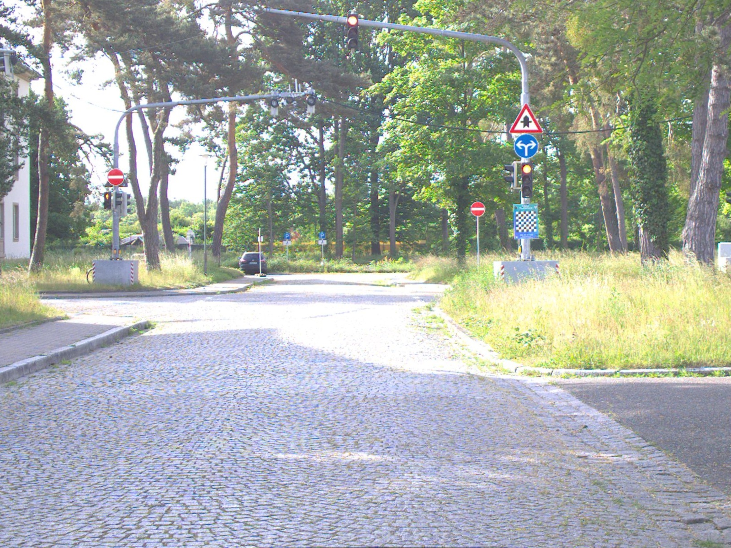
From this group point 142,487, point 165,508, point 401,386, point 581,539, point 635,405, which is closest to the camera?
point 581,539

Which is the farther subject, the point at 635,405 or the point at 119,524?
the point at 635,405

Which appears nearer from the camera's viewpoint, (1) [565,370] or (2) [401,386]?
(2) [401,386]

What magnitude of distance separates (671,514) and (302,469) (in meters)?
2.57

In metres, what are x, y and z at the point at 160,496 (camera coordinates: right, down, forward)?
(-1.22, 1.32, 9.35)

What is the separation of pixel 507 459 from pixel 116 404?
16.8ft

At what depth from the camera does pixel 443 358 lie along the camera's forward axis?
71.2 ft

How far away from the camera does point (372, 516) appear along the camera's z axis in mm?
8833

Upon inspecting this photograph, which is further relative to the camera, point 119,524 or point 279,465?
point 279,465

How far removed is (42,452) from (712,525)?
5162 millimetres

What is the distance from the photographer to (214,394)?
1567 cm

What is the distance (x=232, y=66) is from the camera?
195 feet

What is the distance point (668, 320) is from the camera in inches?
802

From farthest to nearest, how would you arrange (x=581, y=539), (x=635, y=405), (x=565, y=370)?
(x=565, y=370) → (x=635, y=405) → (x=581, y=539)

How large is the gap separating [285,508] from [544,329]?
12842mm

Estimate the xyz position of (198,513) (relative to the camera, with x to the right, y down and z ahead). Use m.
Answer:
(-0.94, 1.34, 8.81)

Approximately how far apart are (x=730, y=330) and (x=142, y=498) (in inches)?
466

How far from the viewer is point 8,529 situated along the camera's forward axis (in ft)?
27.9

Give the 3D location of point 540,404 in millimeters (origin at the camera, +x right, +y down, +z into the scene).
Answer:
(1741, 1284, 15534)

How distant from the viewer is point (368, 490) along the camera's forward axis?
32.2 feet

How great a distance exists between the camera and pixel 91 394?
16214 mm

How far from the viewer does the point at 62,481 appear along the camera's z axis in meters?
10.2

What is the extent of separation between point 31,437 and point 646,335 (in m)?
9.59
